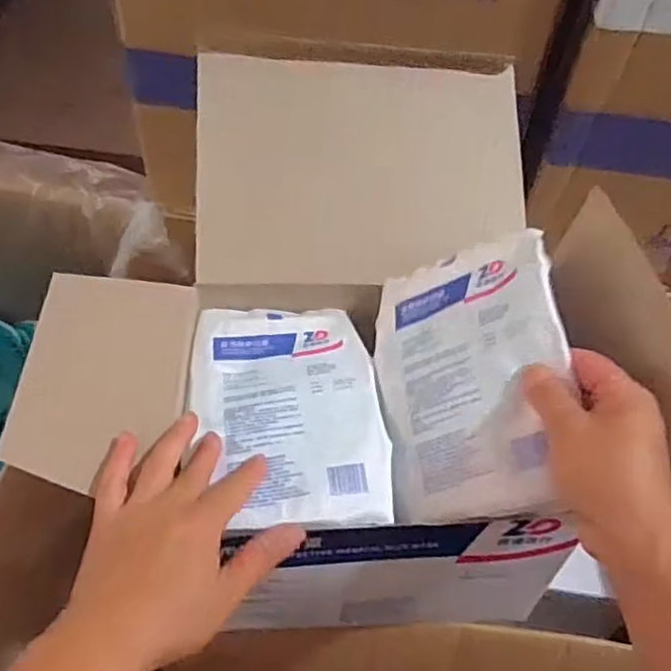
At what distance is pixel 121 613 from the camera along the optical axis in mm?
311

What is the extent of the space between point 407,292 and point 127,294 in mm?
207

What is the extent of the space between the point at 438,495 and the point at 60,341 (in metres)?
0.270

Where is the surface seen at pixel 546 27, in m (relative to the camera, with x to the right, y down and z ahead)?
(0.184, -0.269, 0.597)

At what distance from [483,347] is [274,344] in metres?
0.161

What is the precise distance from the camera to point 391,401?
454 mm

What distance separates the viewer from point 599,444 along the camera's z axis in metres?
0.345

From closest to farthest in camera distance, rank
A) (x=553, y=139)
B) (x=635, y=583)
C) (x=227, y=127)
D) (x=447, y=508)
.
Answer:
(x=635, y=583), (x=447, y=508), (x=227, y=127), (x=553, y=139)

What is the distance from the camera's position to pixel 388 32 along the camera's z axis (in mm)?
609

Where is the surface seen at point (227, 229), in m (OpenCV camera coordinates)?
(-0.083, -0.081, 0.519)

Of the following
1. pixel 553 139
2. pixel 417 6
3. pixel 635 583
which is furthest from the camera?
pixel 553 139

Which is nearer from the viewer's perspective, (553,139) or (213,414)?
(213,414)

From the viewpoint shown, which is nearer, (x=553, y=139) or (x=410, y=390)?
(x=410, y=390)

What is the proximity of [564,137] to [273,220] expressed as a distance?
326 mm

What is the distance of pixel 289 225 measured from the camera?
536 millimetres

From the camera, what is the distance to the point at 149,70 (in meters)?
0.684

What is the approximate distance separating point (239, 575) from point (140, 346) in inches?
7.83

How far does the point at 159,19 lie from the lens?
638 mm

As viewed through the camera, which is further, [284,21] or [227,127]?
[284,21]

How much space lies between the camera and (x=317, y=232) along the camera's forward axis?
1.779ft

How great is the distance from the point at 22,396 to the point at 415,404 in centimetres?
24.8

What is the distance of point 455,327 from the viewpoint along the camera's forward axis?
444 millimetres

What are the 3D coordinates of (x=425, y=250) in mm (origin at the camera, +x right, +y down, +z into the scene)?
(73, -69, 551)
